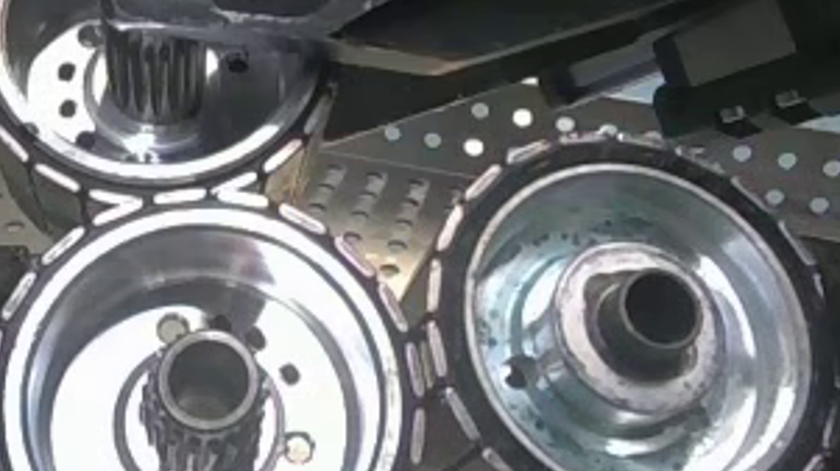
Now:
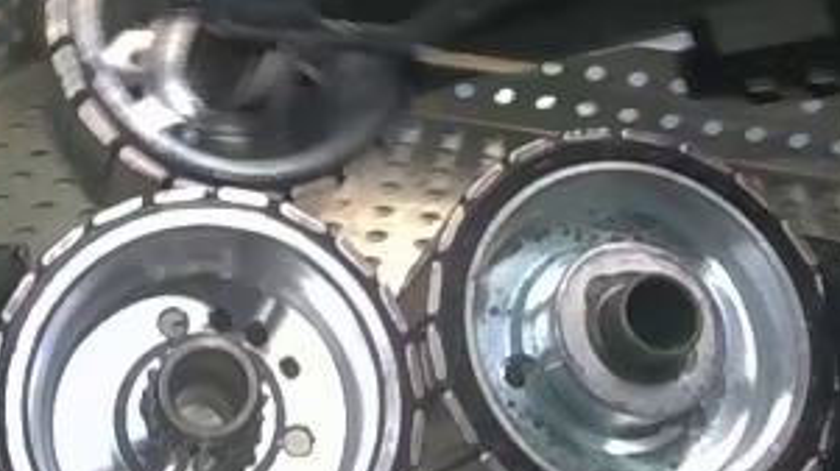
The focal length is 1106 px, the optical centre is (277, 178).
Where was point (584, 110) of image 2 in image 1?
hidden
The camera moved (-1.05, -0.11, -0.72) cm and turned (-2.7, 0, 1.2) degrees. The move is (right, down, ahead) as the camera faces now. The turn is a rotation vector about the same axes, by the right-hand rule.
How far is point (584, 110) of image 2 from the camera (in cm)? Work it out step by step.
Match in image 1: hidden, so can't triangulate
Estimated depth ≈ 36.7 cm
